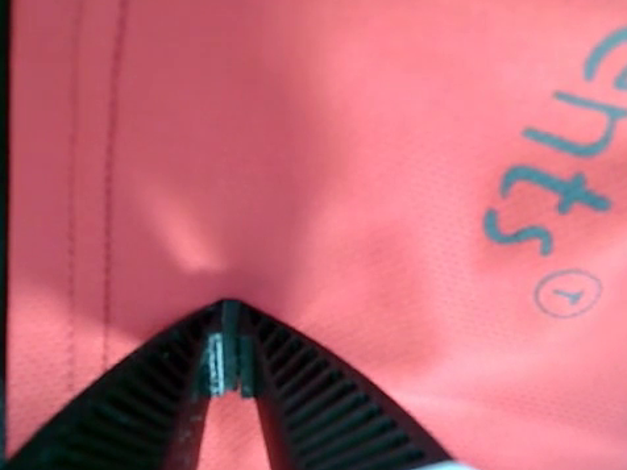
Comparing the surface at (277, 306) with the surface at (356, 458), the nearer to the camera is the surface at (356, 458).
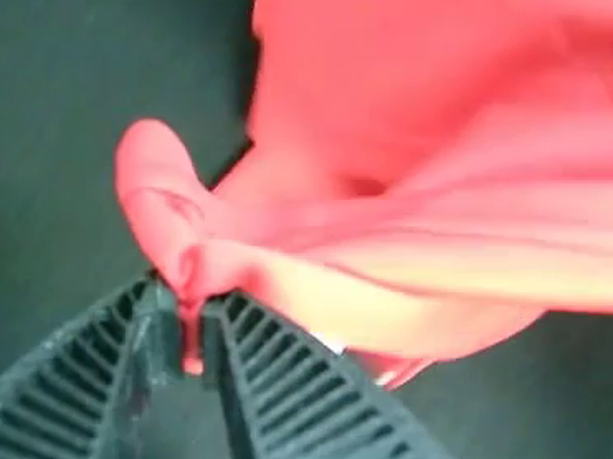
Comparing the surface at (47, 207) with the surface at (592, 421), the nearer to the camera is the surface at (592, 421).
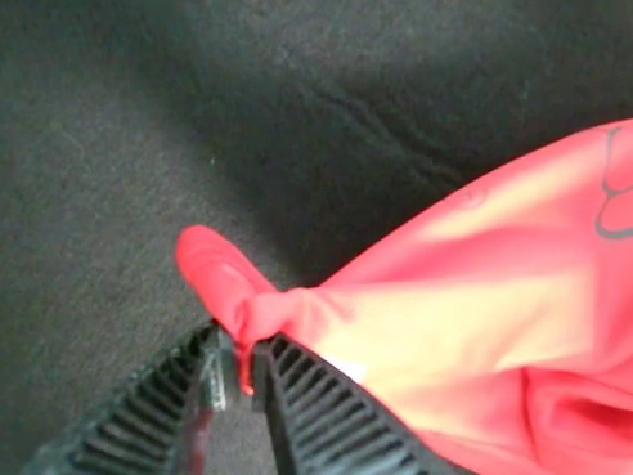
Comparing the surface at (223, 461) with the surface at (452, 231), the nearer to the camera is the surface at (452, 231).
